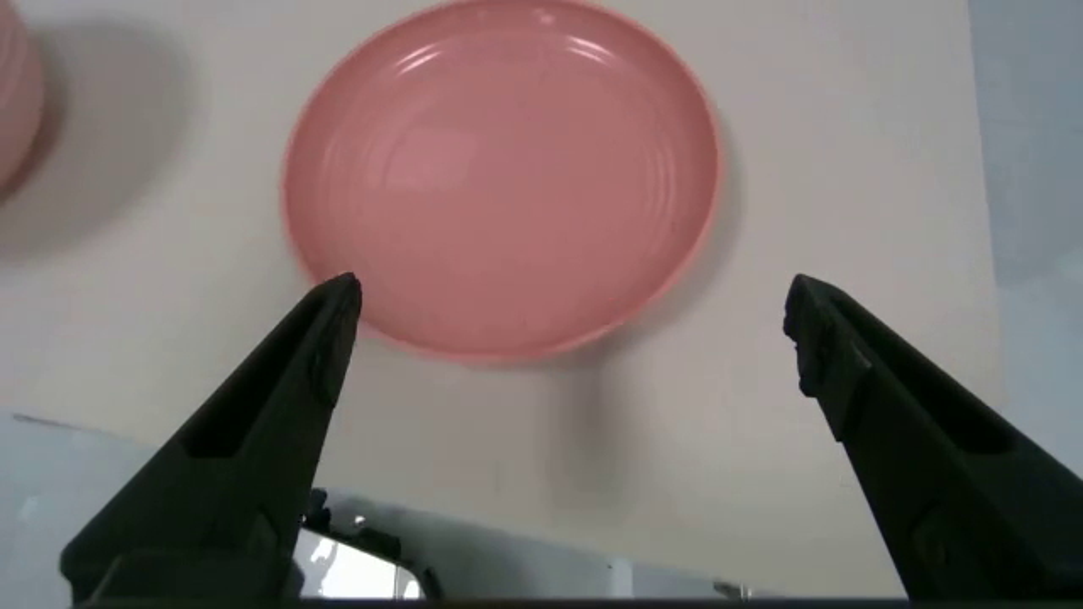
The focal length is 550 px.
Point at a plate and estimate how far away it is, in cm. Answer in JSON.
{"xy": [500, 170], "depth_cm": 23.1}
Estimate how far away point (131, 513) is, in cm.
6.5
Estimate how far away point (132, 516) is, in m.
0.064
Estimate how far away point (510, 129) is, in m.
0.236
